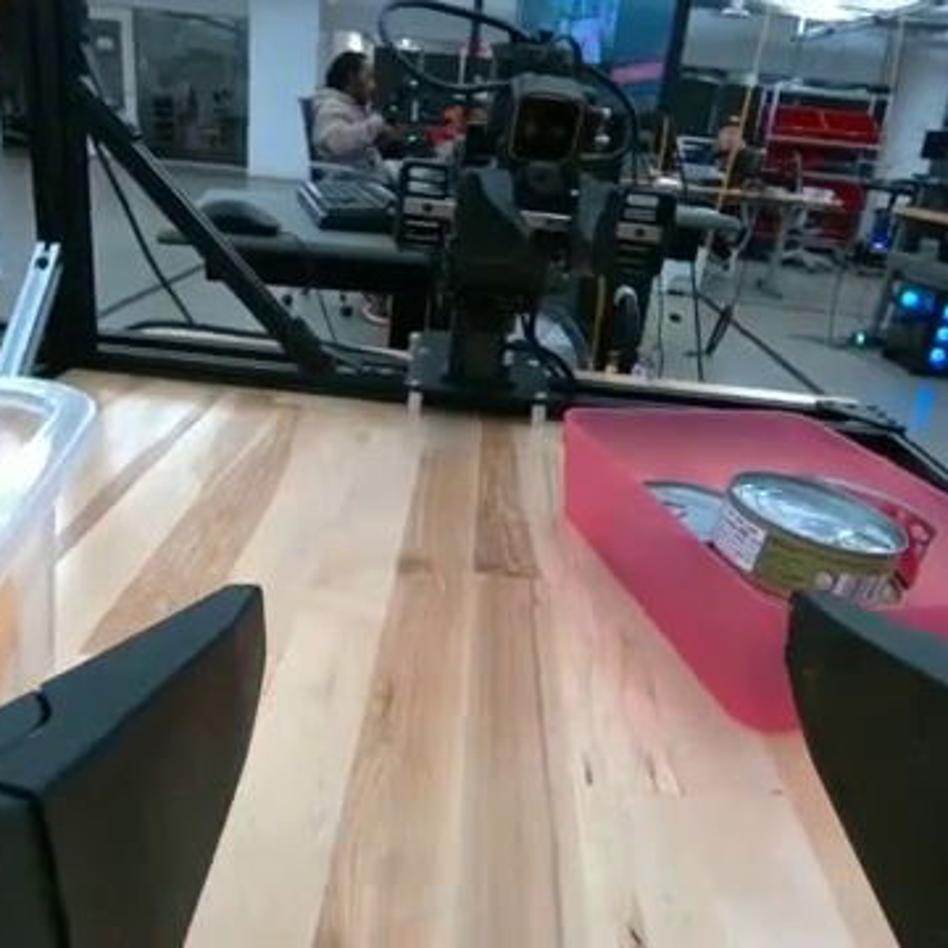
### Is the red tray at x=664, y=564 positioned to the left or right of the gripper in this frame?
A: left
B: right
B

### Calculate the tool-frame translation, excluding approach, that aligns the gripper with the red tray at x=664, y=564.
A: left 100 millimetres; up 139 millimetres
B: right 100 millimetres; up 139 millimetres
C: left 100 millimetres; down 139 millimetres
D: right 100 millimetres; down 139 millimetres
D

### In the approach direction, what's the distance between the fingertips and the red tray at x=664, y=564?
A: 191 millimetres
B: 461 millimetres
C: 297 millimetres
C

